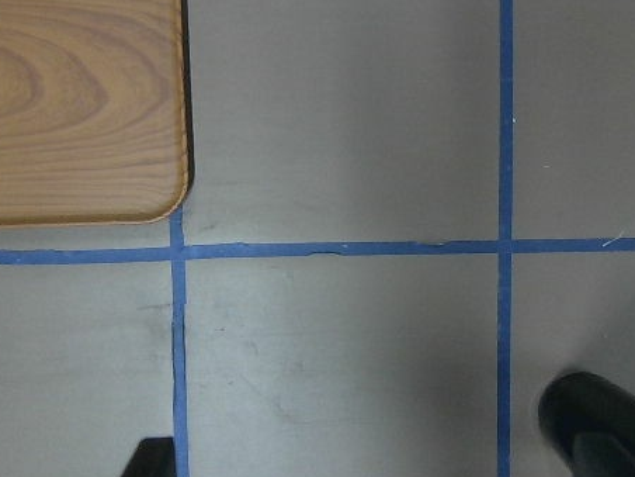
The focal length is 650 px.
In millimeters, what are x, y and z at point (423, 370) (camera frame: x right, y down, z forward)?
(80, 99, 491)

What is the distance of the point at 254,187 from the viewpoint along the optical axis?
47.7 centimetres

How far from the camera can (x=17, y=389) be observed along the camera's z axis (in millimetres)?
491

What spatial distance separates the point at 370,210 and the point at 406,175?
37 millimetres

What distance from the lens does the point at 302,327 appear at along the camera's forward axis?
48.7cm

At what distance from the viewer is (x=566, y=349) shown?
491 millimetres

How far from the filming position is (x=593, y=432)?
41.8 cm

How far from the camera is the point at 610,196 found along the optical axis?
18.87 inches

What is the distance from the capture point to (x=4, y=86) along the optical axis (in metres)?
0.467

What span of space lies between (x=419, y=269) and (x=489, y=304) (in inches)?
2.33

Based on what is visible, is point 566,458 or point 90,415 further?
point 90,415

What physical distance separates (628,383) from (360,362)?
0.669 ft

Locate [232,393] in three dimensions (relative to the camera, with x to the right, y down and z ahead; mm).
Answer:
(-64, 115, 492)

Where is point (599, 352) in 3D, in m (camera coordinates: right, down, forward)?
(0.212, 0.086, 0.491)

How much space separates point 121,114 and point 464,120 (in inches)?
9.84

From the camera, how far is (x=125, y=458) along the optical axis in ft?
1.627

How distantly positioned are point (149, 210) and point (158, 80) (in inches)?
3.70

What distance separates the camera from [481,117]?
0.473m

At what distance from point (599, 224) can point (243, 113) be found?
0.276 m

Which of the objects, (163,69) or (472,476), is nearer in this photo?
(163,69)
